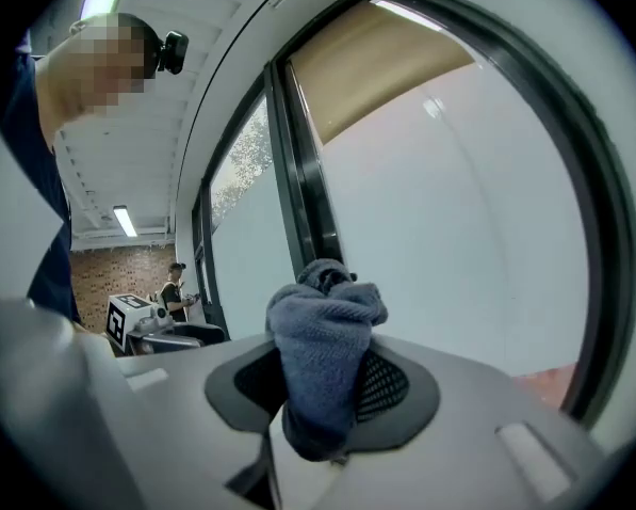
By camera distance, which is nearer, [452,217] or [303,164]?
[452,217]

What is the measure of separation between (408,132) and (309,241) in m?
0.428

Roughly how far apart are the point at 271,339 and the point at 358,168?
1.565ft

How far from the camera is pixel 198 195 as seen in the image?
207.1 centimetres

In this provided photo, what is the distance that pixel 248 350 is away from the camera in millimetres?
70

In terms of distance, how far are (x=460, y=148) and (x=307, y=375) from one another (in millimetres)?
462

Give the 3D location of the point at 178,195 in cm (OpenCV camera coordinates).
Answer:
(-216.2, -89.5, 195.7)

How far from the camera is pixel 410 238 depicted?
35.4 centimetres

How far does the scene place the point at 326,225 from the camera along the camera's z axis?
0.515 metres

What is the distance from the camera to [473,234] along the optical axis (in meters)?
0.254

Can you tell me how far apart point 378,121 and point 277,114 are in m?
0.532

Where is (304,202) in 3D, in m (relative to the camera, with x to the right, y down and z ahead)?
(-0.049, -0.183, 0.541)

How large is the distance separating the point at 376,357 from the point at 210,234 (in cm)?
216.9

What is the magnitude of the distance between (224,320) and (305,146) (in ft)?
6.356

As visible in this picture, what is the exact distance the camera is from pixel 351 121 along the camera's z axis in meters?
0.409

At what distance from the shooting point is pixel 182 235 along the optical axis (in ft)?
7.544

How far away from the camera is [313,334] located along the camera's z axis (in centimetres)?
7.7

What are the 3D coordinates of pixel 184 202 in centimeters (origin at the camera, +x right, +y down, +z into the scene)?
(-220.4, -85.3, 215.7)

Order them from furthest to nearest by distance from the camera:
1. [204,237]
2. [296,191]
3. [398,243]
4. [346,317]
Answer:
[204,237] > [296,191] > [398,243] > [346,317]

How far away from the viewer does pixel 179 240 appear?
2.257 m

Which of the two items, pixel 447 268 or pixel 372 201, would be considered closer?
pixel 447 268

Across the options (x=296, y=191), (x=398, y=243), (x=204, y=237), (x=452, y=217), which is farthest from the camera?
(x=204, y=237)

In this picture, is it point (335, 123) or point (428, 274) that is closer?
point (428, 274)
